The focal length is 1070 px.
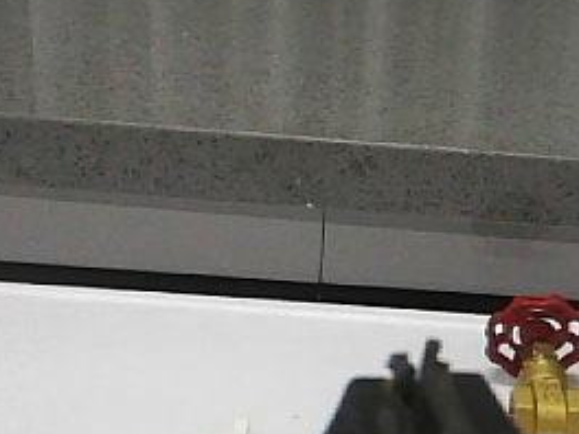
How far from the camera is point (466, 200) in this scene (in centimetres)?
57.0

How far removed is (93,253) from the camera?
0.62 meters

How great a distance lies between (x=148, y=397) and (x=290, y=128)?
162mm

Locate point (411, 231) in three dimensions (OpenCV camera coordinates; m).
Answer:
(0.067, 0.008, 0.593)

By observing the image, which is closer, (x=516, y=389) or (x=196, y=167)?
(x=516, y=389)

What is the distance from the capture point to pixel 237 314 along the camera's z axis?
0.59 metres

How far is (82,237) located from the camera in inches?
24.34

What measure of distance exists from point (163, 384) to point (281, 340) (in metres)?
0.07

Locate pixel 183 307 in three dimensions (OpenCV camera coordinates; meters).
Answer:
(-0.057, 0.049, 0.596)

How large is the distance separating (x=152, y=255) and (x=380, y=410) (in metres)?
0.51

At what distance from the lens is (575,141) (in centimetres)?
58.1

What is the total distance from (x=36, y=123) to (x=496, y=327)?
0.26 meters

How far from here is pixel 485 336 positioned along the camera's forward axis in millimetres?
564

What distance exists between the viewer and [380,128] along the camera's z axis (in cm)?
58.8

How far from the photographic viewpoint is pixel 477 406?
11.1 cm

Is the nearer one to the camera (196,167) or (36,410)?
(36,410)

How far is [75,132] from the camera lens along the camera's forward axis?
58.2cm

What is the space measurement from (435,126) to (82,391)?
234 mm

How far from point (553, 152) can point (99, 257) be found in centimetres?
26.0

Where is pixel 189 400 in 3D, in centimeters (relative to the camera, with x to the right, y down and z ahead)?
(-4.6, 8.5, 51.2)
